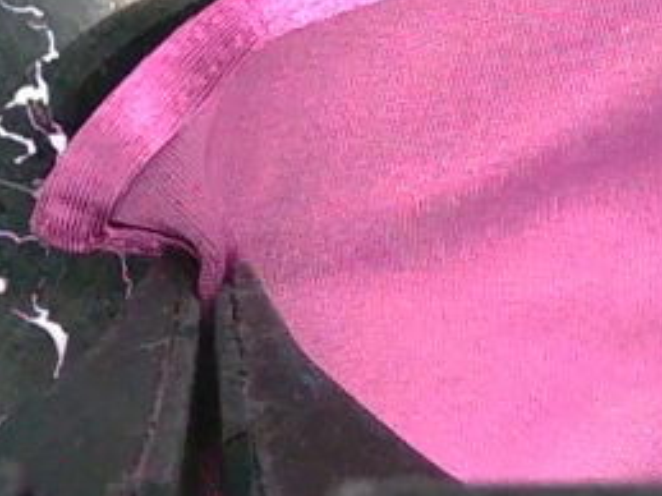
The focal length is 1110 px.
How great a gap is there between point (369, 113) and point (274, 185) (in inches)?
0.61

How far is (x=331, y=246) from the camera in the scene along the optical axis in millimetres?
154

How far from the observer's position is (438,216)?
156 mm

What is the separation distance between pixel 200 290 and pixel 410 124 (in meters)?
0.035

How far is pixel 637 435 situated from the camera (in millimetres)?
187

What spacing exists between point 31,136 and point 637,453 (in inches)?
4.43

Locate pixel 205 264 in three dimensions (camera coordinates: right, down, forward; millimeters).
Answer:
(-17, 2, 143)

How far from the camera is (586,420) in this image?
0.601 feet

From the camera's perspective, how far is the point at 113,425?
0.292 ft

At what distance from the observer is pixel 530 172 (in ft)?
0.513

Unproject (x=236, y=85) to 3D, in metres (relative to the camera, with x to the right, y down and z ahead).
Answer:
(-0.012, -0.020, 0.138)

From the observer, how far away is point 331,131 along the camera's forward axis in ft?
0.476

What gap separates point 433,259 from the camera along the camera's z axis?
0.160 meters

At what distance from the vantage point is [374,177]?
0.492 ft

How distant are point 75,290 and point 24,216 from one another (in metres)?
0.013

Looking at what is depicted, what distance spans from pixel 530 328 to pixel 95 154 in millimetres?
74

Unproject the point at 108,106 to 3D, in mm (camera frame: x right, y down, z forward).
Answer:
(-26, -17, 128)
